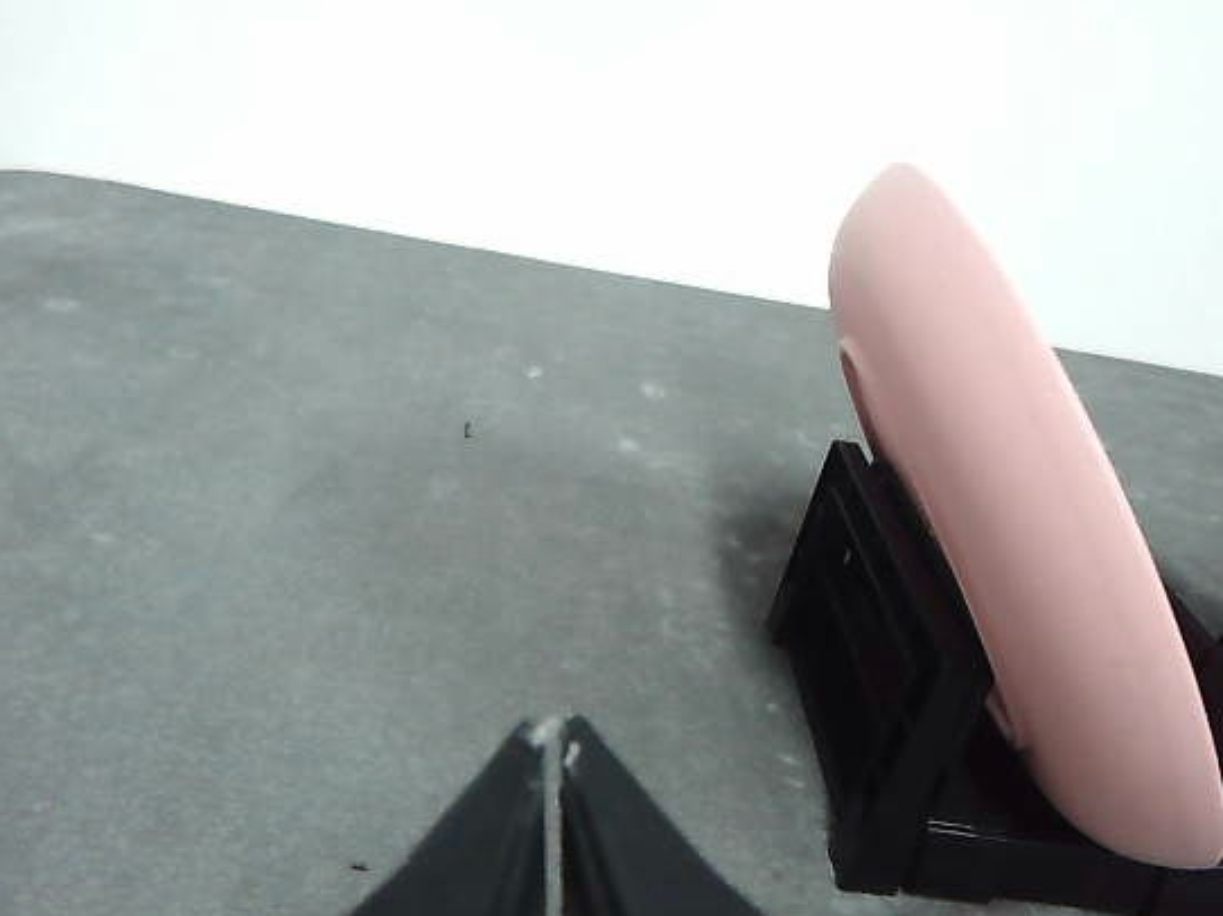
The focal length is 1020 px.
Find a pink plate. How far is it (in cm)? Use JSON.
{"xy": [966, 402], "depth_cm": 21.0}
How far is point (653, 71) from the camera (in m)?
0.648
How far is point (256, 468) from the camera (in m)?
0.411
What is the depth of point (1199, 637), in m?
0.277
